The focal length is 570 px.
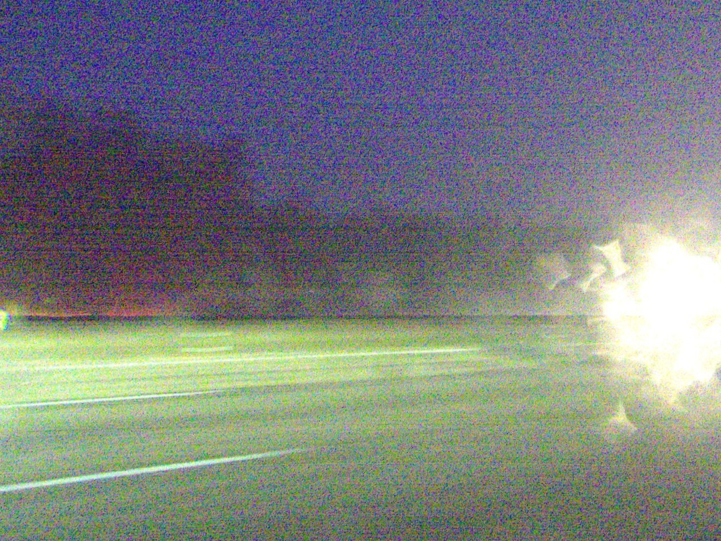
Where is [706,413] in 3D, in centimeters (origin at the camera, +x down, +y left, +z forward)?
(177, -443, 680)

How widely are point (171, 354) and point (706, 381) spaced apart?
1079 centimetres

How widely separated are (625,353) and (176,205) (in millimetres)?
37537

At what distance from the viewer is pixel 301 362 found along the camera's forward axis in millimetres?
11688

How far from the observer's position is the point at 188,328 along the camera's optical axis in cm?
1362

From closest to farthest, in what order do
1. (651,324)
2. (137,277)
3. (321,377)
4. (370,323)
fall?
(321,377)
(370,323)
(651,324)
(137,277)

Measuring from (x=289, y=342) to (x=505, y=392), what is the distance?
23.4 feet

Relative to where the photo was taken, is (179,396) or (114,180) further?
(114,180)

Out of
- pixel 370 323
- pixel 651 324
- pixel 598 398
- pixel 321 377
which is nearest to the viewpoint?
pixel 598 398

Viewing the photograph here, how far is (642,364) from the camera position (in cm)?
1151

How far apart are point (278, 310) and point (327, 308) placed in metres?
1.52

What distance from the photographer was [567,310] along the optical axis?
21747 mm

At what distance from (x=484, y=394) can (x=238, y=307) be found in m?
10.2

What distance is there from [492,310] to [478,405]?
13.5m

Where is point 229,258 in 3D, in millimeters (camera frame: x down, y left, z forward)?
(-881, 10428, 48438)

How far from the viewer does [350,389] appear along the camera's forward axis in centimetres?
869

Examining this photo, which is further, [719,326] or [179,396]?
[719,326]

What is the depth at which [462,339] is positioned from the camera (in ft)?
53.3

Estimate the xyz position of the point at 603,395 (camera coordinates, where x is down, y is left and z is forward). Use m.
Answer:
(1.78, -3.60, 8.06)

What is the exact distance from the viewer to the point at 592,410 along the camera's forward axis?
699 cm

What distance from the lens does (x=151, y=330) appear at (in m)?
13.3

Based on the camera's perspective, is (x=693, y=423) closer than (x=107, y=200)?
Yes

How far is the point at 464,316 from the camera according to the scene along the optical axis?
16576mm
